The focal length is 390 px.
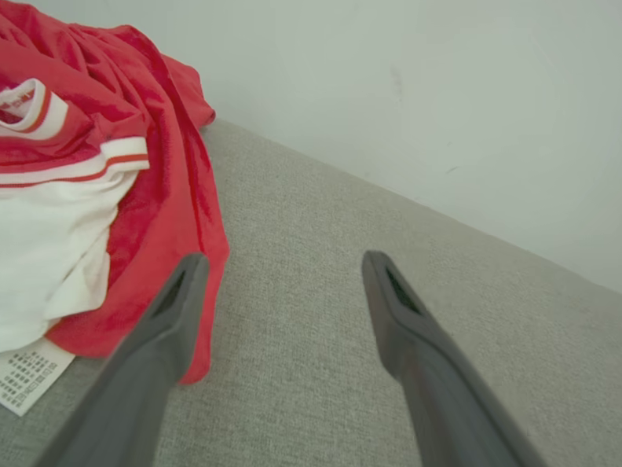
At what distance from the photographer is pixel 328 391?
0.632 feet

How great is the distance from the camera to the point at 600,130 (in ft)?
1.915

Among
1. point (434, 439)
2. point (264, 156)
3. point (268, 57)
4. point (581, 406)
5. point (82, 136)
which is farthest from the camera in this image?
point (268, 57)

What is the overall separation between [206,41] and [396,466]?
1.652ft

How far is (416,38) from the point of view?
19.51 inches

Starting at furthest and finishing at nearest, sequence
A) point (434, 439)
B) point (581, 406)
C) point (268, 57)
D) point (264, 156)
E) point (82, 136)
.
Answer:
point (268, 57)
point (264, 156)
point (581, 406)
point (82, 136)
point (434, 439)

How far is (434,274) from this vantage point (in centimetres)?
30.5

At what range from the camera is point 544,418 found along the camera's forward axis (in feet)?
0.800

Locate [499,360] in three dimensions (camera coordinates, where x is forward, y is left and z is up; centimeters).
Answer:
(26.4, -12.0, -8.1)

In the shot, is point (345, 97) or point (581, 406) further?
point (345, 97)

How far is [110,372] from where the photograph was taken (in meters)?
0.066

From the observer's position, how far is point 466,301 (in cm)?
29.6

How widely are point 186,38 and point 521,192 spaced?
0.563 metres

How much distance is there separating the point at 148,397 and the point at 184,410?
10.4 cm

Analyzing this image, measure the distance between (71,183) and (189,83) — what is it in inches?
7.59

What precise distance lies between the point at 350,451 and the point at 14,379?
14.1cm

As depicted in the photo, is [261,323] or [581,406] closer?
[261,323]

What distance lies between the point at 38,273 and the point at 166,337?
4.19 inches

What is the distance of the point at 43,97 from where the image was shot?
156mm

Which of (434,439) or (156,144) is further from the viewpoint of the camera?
(156,144)

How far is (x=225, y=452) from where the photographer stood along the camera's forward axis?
6.12 inches

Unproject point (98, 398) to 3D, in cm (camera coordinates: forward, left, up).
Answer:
(6.1, 3.4, -2.7)

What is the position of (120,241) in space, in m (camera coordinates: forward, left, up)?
(0.181, 0.093, -0.004)
